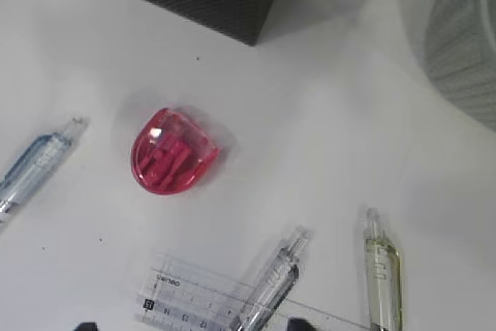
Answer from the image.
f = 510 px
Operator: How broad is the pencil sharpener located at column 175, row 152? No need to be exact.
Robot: Approx. 37 mm.
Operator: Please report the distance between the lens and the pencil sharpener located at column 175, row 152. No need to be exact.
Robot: Approx. 249 mm.
